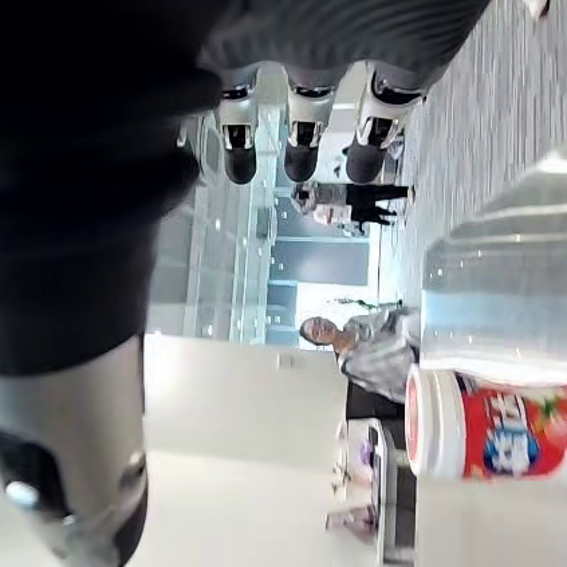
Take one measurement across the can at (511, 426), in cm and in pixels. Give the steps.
Physical size ≈ 4.4 cm
Endpoints: (505, 478), (517, 386)
Size in the image = √((517 − 505)² + (478 − 386)²) = 93 px
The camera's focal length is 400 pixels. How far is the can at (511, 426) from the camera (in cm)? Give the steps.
Distance from the camera = focal length × physical size / size in the image = 400 × 4.4 / 93 = 18.9 cm
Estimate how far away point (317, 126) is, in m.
0.170
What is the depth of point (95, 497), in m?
0.070
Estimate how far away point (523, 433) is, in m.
0.189
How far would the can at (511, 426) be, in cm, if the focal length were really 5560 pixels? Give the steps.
Distance from the camera = focal length × physical size / size in the image = 5560 × 4.4 / 93 = 263.1 cm
